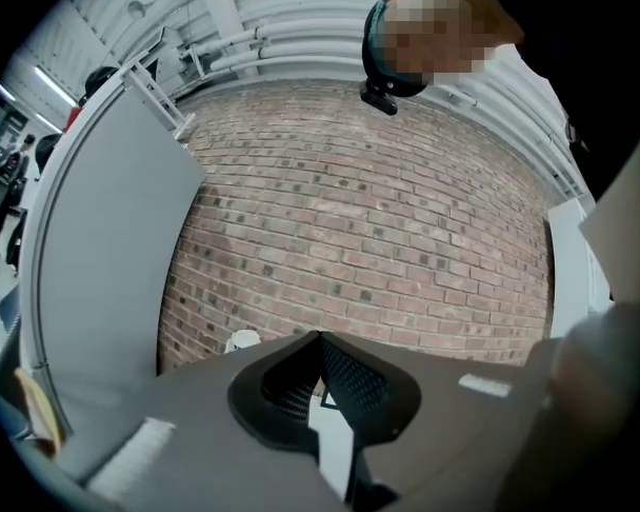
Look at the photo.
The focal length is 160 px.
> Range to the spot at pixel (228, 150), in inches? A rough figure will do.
27 in.
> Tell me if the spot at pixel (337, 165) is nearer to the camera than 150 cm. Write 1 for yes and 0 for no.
1
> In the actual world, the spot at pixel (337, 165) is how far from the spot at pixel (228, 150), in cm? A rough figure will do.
58 cm.
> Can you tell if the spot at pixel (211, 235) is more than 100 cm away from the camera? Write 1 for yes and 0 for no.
0
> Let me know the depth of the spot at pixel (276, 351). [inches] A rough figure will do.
3 in.
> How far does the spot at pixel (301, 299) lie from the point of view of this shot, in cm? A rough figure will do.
53 cm.
